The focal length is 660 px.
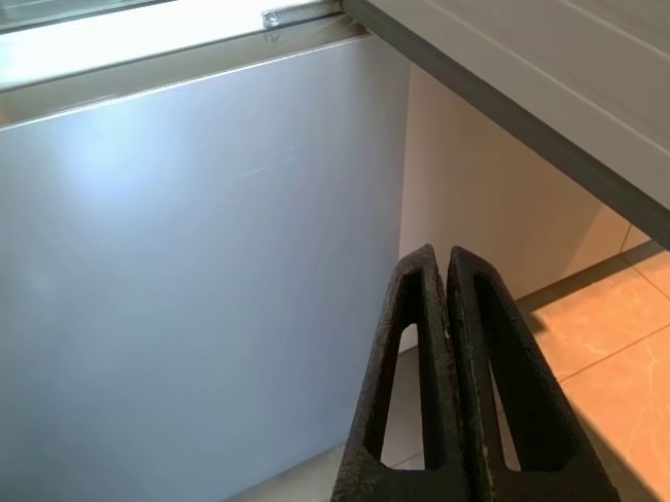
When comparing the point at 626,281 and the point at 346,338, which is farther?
the point at 626,281

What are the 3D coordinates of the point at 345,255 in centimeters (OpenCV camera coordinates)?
(1.5, 0.6, 89.9)

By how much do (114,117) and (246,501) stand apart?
0.77 m

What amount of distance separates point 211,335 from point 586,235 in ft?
2.63

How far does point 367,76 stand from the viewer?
0.74 m

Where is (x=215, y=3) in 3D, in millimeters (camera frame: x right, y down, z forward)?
(-117, -245, 685)

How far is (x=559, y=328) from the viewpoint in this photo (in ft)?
4.60

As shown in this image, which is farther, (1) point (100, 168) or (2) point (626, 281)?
(2) point (626, 281)

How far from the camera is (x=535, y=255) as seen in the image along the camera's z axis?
4.116ft

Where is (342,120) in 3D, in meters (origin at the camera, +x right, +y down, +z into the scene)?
(0.009, -0.146, 0.762)

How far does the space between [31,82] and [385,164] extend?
0.39 m

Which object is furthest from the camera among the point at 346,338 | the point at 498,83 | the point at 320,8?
the point at 346,338

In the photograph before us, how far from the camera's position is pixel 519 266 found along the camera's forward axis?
125.1 centimetres

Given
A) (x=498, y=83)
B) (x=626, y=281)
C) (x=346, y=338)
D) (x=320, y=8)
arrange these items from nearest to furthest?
(x=498, y=83)
(x=320, y=8)
(x=346, y=338)
(x=626, y=281)

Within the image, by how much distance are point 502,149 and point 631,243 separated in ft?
2.02

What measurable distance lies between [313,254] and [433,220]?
212 mm

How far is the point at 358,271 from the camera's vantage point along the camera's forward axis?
931mm

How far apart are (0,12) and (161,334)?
0.38 metres

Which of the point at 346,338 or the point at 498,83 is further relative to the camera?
the point at 346,338

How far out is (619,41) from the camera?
402mm

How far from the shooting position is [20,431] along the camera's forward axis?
0.82 m

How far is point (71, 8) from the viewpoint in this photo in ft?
2.10

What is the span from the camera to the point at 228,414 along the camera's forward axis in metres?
0.99
